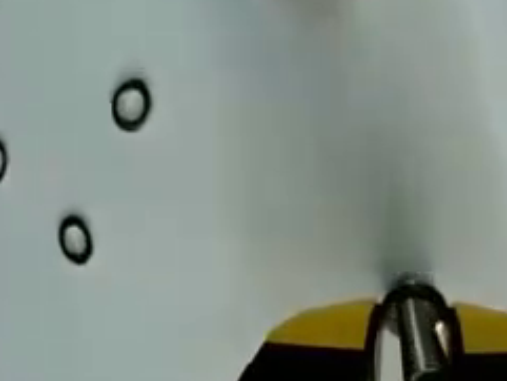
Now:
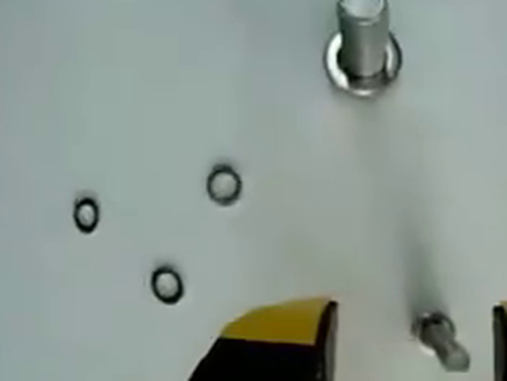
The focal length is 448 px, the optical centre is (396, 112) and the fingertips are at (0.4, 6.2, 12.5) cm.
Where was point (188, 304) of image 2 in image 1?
[96, 263]
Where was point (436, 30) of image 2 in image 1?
out of view
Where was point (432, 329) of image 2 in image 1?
[397, 307]
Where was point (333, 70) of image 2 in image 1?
out of view
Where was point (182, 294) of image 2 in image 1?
[90, 250]
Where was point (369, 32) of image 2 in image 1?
out of view
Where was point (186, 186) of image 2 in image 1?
[91, 110]
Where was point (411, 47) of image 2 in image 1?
out of view
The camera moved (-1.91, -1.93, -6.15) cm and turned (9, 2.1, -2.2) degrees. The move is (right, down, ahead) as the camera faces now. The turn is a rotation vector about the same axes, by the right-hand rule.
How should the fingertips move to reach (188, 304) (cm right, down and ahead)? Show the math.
Same point in image 1: (96, 263)
Lens distortion: too large to triangulate
Estimated depth ~ 18.0 cm
Right of the camera ~ -9.7 cm
Down from the camera ~ 9.0 cm
Offset = (right, down, depth) - fingertips = (-9.7, 9.0, 18.0) - (0.4, 6.2, 12.5) = (-10.1, 2.8, 5.5) cm
If I closed now, would that point be between the fingertips? no
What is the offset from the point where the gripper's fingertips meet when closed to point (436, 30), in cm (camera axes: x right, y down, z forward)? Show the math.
Same point in image 1: out of view, so can't triangulate
Estimated depth ~ 22.7 cm
Right of the camera = (x - centre x) * depth / focal length = (436 - 396) * 22.7 / 448 = 2.0 cm
Down from the camera = (y - centre y) * depth / focal length = (30 - 112) * 22.7 / 448 = -4.2 cm
Offset = (right, down, depth) - fingertips = (2.0, -4.2, 22.7) - (0.4, 6.2, 12.5) = (1.6, -10.4, 10.2) cm
If I closed now, would that point be between the fingertips? no
